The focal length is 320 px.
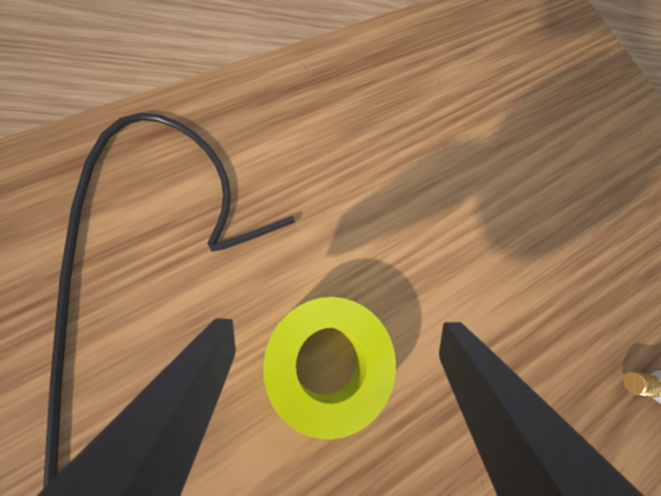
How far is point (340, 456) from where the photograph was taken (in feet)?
0.495

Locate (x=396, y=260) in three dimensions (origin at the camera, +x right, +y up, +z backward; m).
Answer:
(0.037, -0.007, -0.178)

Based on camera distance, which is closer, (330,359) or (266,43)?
(330,359)

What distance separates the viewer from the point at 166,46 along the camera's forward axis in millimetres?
184

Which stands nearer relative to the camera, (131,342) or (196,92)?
(131,342)

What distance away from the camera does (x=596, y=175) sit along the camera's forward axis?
0.711 ft

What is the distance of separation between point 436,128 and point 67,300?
219mm

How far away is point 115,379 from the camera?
142 mm

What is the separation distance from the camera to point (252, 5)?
200 millimetres

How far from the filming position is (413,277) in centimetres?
17.7

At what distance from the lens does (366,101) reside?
19.8cm

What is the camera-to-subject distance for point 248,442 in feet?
0.478

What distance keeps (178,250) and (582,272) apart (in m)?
0.235

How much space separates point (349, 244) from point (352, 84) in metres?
0.103

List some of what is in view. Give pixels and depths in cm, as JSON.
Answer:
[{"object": "bulb", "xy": [644, 384], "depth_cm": 17.0}]

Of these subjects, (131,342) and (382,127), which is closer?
(131,342)

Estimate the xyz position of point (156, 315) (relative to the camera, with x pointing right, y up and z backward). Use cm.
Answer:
(-8.2, -3.2, -15.1)
